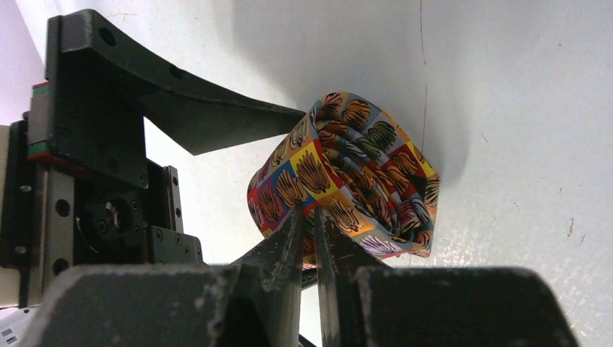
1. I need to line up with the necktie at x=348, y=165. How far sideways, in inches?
About 0.8 in right.
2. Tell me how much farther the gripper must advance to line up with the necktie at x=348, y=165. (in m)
Something like 0.026 m.
